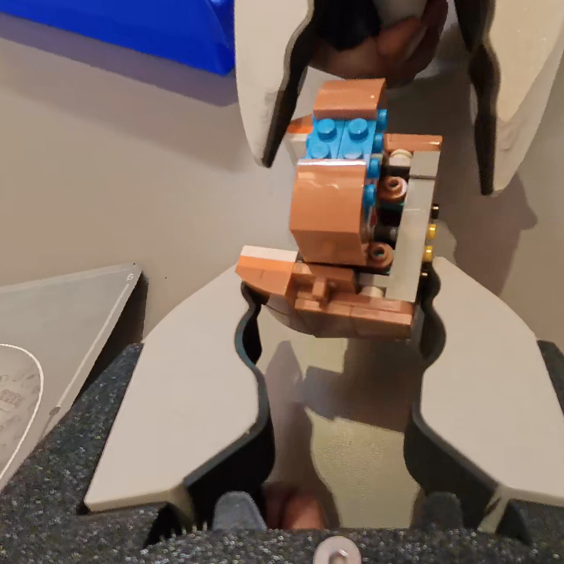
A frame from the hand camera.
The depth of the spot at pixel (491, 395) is 3 inches.
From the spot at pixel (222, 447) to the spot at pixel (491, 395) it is 2 inches.
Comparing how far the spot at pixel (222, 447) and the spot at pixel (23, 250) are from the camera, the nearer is the spot at pixel (222, 447).
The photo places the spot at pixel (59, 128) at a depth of 11 inches.
